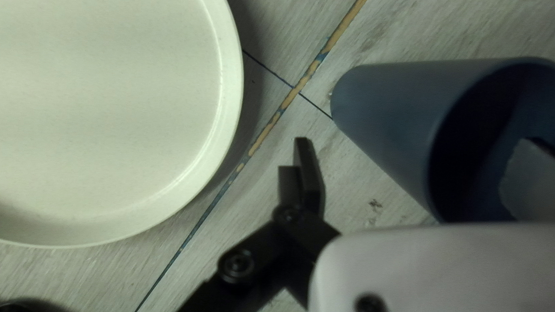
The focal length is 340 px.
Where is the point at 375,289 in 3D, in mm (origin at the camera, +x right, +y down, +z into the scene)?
(20, 27, 71)

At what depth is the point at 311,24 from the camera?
265mm

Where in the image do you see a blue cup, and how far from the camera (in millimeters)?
[399, 106], 174 millimeters

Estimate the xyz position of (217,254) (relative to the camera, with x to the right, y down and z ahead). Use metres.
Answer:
(-0.054, 0.089, 0.310)

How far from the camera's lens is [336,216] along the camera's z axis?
326 mm

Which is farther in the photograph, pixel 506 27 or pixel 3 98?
pixel 506 27

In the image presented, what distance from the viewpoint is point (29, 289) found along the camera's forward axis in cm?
28.0

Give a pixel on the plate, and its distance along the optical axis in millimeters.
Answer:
(96, 106), 248 millimeters

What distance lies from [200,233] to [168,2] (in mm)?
188

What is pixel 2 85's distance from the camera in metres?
0.230

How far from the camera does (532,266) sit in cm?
7.4

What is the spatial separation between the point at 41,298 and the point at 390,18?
37.3 cm

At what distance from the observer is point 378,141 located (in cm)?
19.2

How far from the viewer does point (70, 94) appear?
0.792ft

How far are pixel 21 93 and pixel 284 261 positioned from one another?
0.236 m

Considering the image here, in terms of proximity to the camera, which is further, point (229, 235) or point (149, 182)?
point (229, 235)

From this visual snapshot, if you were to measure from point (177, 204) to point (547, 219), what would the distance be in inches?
9.28

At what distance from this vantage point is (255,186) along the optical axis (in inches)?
11.69

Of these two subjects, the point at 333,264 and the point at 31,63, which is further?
the point at 31,63
